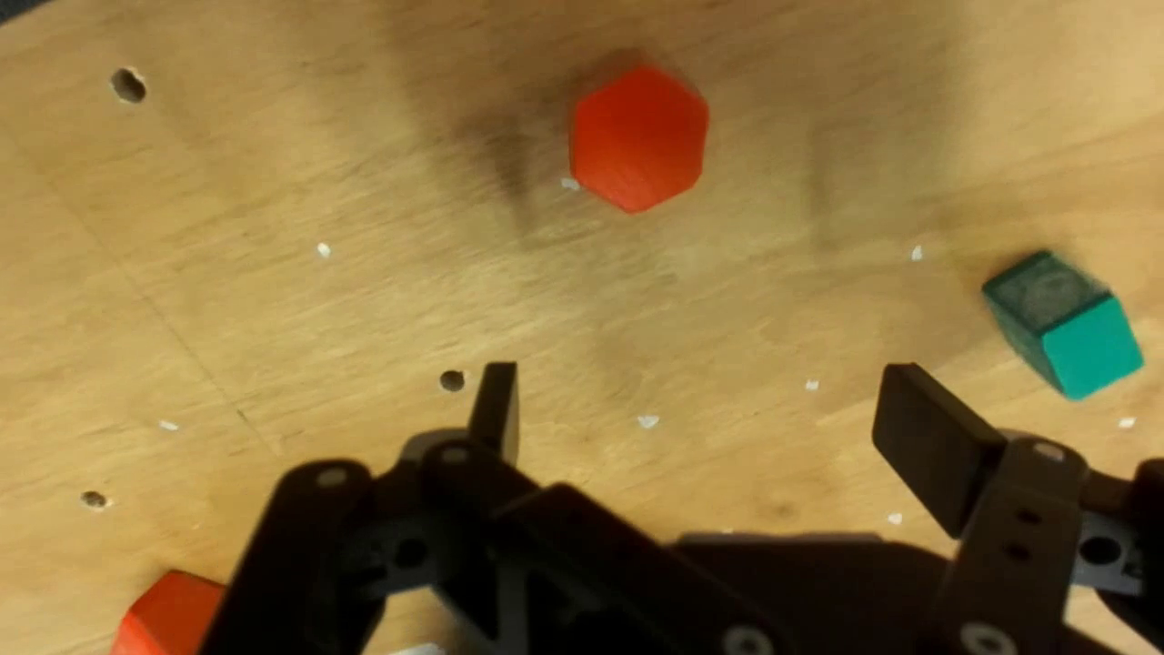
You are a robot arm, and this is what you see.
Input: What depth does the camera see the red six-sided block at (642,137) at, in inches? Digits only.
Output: 6.9
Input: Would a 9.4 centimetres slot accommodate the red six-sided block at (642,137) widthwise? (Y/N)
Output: Y
